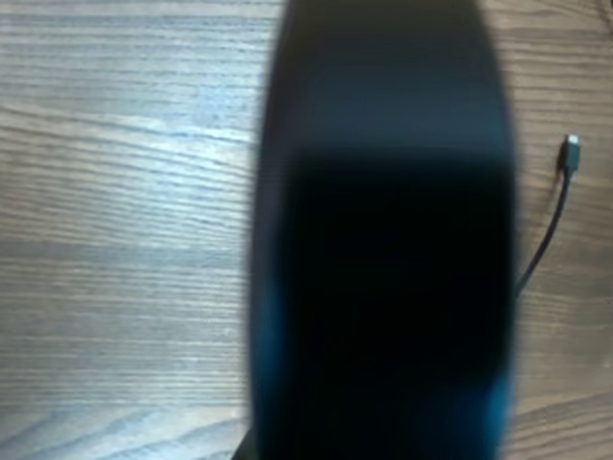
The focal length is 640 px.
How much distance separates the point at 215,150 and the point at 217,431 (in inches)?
6.53

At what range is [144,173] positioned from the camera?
36.4 cm

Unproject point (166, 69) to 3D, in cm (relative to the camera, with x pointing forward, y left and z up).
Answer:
(36.5, 8.1, 9.2)

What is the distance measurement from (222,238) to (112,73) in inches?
4.43

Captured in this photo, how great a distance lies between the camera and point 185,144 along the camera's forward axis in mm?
371

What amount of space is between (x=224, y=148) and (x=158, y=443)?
0.570 feet

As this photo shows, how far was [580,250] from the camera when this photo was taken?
0.47 m

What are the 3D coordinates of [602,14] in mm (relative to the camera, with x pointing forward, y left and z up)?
(471, -227, 165)

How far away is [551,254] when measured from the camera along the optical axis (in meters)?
0.46

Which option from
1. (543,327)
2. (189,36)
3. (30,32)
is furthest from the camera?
(543,327)

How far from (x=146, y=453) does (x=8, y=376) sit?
3.42 inches

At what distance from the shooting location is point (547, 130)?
18.05 inches

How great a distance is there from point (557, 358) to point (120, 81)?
35.7 cm

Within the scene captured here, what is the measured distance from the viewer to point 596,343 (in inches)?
19.01

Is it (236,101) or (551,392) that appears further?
(551,392)

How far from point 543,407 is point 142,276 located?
30.2 centimetres

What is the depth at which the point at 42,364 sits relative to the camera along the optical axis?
352mm

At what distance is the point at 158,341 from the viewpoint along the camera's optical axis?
14.66 inches

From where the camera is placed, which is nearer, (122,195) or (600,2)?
(122,195)

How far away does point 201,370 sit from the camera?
0.38 m

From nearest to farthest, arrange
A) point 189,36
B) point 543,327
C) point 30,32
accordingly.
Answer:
1. point 30,32
2. point 189,36
3. point 543,327

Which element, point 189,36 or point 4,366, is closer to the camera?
point 4,366

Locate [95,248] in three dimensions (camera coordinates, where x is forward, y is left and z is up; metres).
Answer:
(0.358, 0.116, -0.010)
